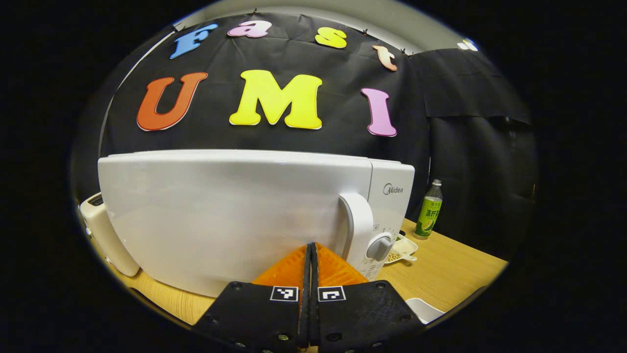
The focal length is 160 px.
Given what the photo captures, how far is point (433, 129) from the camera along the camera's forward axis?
73.2 cm

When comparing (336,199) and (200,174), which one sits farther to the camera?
(336,199)

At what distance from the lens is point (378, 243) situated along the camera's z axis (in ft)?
0.538

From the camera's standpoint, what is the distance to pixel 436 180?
36.1 cm

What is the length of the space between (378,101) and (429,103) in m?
0.477

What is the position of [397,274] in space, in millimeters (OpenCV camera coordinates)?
(189, 236, 244)

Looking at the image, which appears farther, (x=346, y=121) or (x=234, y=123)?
(x=346, y=121)

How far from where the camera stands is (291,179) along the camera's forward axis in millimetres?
123

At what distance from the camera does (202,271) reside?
113 mm

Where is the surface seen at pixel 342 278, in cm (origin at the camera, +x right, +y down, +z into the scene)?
(2.0, 7.4, 8.3)

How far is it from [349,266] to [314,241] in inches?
1.98

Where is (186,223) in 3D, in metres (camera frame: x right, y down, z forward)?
(-0.111, 0.045, 0.101)

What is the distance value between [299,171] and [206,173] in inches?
2.92

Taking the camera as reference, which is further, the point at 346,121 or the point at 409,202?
the point at 409,202

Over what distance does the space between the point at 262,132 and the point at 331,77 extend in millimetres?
430

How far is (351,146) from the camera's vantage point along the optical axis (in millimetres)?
625

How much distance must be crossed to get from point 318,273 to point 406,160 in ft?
2.793

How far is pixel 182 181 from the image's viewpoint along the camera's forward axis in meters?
0.095

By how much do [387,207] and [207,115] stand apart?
0.617 metres

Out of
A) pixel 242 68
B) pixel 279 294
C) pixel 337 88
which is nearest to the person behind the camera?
pixel 279 294

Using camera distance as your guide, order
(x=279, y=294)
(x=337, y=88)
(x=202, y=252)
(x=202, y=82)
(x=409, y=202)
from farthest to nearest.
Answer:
(x=409, y=202)
(x=337, y=88)
(x=202, y=82)
(x=202, y=252)
(x=279, y=294)

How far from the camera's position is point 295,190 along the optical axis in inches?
4.94

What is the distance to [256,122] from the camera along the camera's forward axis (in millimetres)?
510
